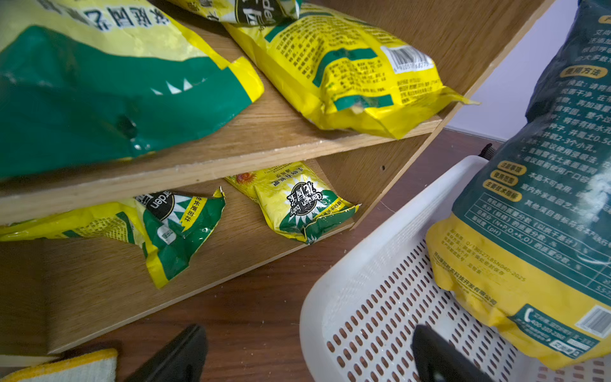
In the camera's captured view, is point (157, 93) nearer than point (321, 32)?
Yes

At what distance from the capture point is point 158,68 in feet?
0.29

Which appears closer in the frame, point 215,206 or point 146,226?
point 146,226

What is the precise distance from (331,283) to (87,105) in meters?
0.14

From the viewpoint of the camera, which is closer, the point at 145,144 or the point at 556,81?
the point at 145,144

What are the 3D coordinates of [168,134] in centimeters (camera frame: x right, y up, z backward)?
(-5.0, 2.4, -7.7)

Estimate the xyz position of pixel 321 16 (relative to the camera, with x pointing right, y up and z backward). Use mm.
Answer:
(9, 98, -119)

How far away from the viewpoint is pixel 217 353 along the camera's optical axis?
7.62 inches

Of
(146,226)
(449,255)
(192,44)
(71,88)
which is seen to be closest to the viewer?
(71,88)

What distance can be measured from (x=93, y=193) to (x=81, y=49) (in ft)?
0.15

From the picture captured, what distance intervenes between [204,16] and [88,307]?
0.718 ft

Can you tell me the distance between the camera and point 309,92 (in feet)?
0.34

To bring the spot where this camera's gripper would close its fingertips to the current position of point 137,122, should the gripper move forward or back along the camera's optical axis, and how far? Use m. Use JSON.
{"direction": "back", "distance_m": 0.024}

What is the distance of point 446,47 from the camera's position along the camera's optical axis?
15.2 cm

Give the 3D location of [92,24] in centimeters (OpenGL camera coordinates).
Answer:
(-7.9, 6.3, -8.0)

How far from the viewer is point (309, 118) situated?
10.8 centimetres

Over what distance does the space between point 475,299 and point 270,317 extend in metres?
0.21

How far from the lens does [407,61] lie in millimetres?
123

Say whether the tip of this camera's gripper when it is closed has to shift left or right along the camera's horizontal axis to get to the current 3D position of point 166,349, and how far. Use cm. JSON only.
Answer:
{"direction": "left", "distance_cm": 5.0}

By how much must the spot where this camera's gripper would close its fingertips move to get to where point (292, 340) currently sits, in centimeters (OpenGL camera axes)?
(-1.4, -7.7, -12.0)

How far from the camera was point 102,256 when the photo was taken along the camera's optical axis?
0.19 meters

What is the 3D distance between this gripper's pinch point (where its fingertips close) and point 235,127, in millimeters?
91

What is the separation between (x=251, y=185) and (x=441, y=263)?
23.4 centimetres

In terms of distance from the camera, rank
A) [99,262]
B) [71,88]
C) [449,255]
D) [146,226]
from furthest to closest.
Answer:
[449,255] → [99,262] → [146,226] → [71,88]

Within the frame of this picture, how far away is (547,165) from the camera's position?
190 millimetres

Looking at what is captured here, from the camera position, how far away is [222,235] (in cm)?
23.3

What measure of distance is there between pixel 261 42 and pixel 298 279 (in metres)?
0.21
